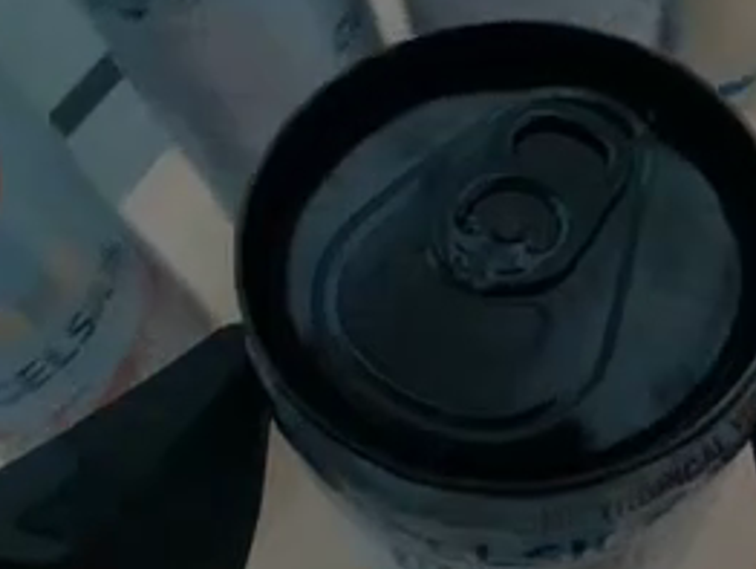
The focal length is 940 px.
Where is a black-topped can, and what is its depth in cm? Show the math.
Position in the image: (515, 267)
Endpoints: (252, 187), (729, 464)
Apparent size = √((729 − 252)² + (464 − 187)²) = 552 px
True size ≈ 5.3 cm
Distance = focal length × true size ÷ apparent size = 940 × 5.3 ÷ 552 = 9.0 cm
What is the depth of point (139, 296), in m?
0.186
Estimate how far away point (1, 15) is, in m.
1.806
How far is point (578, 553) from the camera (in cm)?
8.8
